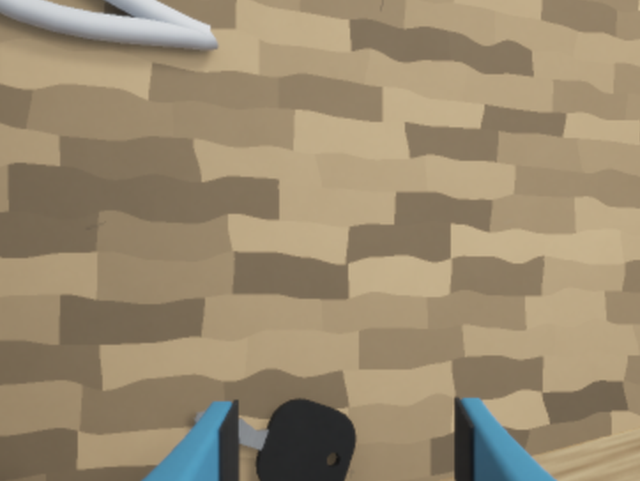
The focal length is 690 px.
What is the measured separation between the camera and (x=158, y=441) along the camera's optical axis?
7.16 inches

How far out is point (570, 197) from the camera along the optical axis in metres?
0.235

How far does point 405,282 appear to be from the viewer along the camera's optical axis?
21.0 centimetres

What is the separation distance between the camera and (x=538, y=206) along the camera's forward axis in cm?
23.0

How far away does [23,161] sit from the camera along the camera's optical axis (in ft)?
0.575

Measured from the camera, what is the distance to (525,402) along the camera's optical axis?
8.76 inches

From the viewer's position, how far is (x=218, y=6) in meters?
0.195

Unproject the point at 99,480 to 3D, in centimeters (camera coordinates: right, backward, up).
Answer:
(-5.4, -17.7, -5.9)

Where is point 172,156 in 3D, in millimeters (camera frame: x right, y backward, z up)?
(-39, -188, 23)

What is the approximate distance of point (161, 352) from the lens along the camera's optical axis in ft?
0.603
